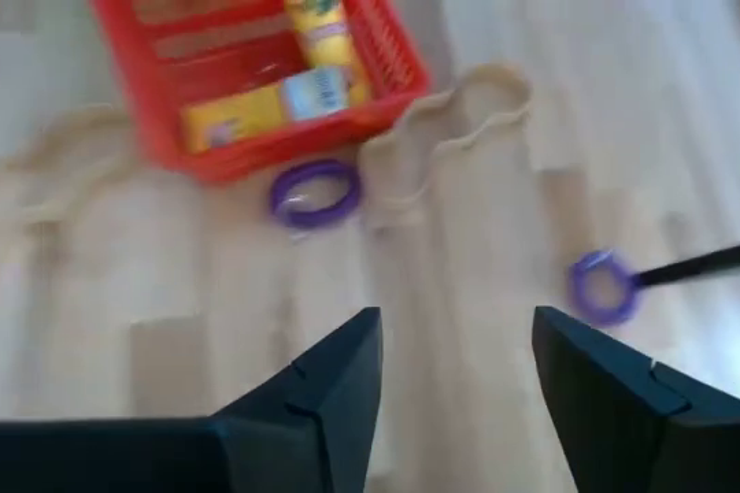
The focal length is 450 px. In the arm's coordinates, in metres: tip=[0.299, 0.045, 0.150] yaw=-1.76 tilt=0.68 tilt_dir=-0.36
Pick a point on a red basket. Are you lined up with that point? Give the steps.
Red basket: at (200, 52)
Spot straight below the gripper: (403, 359)
Offset right in the picture ≈ -0.137 m
Offset up in the picture ≈ 0.188 m
Picture right, in the arm's axes = (cos(yaw), sin(yaw)) = (cos(-1.76), sin(-1.76)) = (-0.188, -0.982)
Picture up, in the arm's axes = (-sin(yaw), cos(yaw)) = (0.982, -0.188)
Move = offset right × picture right + offset up × picture up = -0.137 × (-0.188, -0.982) + 0.188 × (0.982, -0.188) = (0.210, 0.099) m
Goal = tip + move = (0.299, 0.045) + (0.210, 0.099) = (0.509, 0.144) m
Distance to move = √(0.210² + 0.099²) = 0.232 m
Lined up (within 0.02 m)? 0.232 ≥ 0.02, so no
